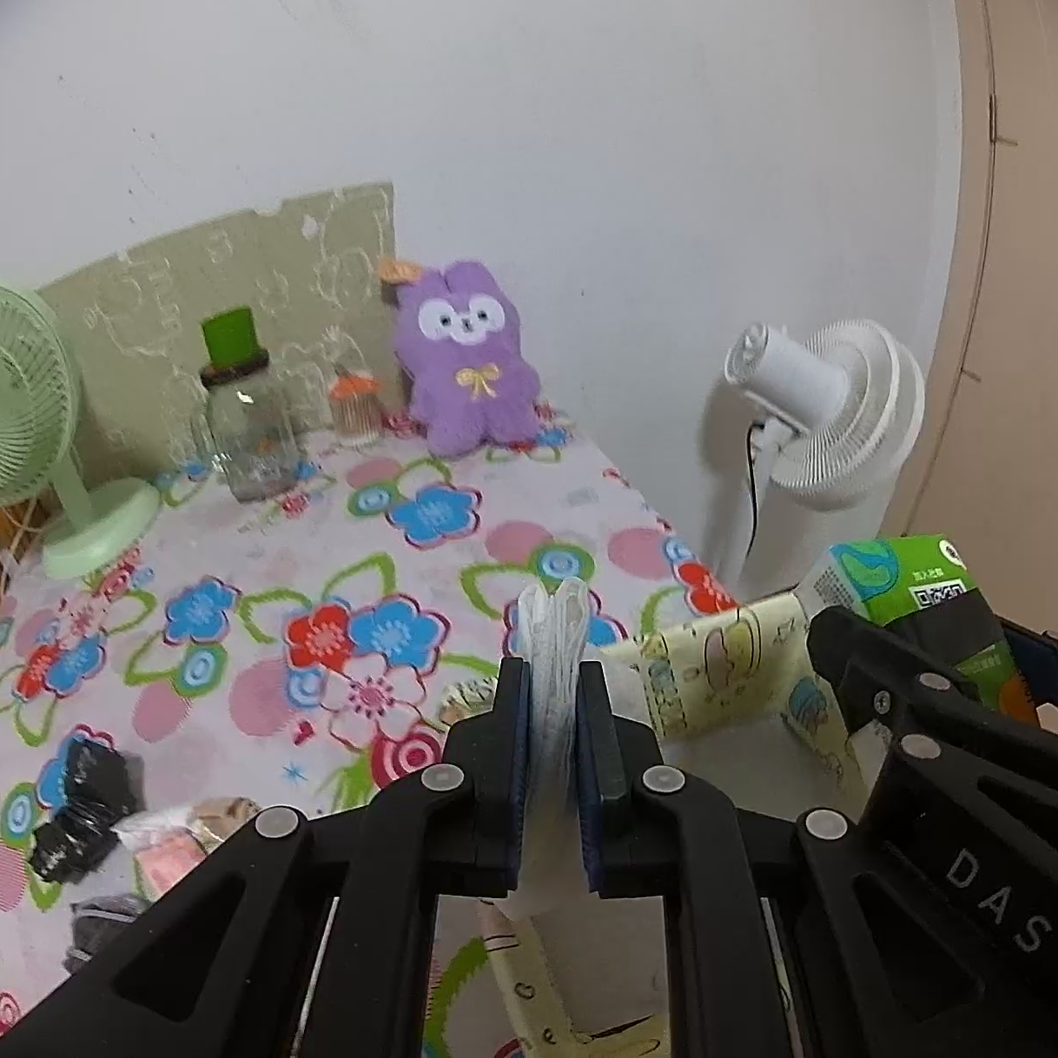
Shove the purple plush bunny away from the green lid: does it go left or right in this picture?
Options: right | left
right
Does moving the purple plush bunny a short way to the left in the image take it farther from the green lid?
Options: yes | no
no
